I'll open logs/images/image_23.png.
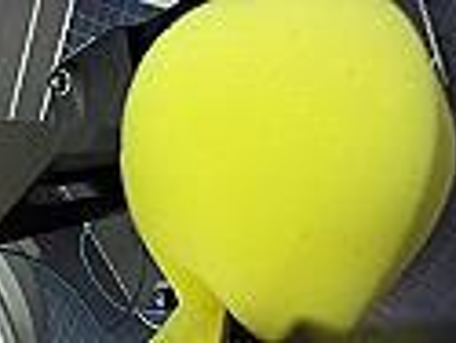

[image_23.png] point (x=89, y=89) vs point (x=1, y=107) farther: Point (x=1, y=107).
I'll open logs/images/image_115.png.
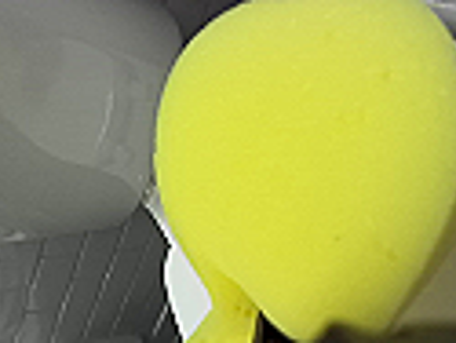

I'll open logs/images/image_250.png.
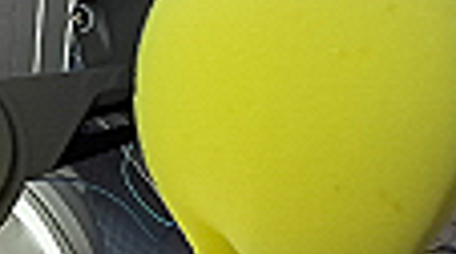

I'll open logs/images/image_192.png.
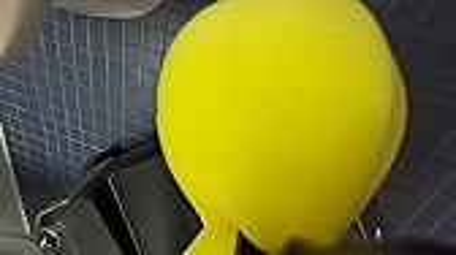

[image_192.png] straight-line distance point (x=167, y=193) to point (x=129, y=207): 10.8 cm.
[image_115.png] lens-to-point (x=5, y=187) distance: 37.0 cm.
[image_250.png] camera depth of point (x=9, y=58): 117.2 cm.
